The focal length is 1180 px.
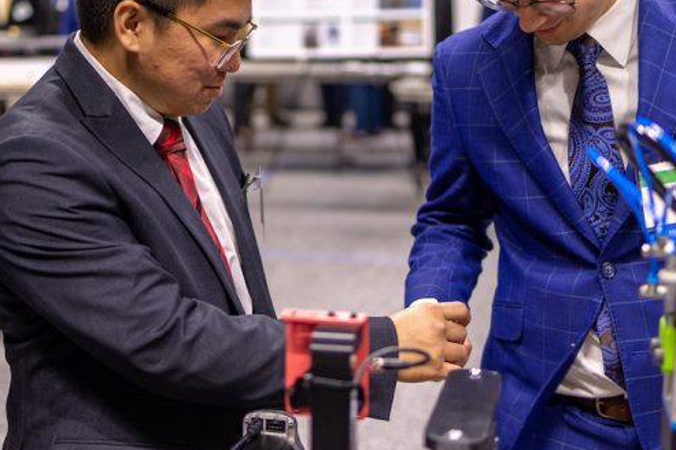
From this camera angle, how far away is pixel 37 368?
4.78ft

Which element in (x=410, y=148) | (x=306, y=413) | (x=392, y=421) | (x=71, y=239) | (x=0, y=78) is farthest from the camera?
(x=410, y=148)

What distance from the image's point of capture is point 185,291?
57.5 inches

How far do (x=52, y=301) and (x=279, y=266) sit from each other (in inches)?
175

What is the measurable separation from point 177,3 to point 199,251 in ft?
1.05

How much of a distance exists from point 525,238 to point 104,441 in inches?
23.6

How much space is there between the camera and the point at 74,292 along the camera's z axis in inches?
53.1

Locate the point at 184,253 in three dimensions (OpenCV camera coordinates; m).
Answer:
(-0.19, 0.04, 1.48)

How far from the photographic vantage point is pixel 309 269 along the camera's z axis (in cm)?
573

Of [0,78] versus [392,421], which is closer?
[392,421]

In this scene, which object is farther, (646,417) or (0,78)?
(0,78)

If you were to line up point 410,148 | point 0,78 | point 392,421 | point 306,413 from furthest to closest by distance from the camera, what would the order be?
point 410,148 → point 0,78 → point 392,421 → point 306,413

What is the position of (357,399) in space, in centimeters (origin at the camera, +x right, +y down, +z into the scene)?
(2, 14, 97)

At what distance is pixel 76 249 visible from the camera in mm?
1352

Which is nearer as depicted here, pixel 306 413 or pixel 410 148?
pixel 306 413

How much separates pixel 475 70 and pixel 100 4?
504 millimetres

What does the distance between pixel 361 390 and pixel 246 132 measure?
29.2 ft

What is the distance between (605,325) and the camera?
1484mm

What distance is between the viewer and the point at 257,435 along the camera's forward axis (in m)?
1.40

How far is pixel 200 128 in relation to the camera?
1.70 m

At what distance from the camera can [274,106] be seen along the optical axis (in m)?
11.0

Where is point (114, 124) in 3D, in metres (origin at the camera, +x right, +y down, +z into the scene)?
(-0.28, -0.13, 1.48)

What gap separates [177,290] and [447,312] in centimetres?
34
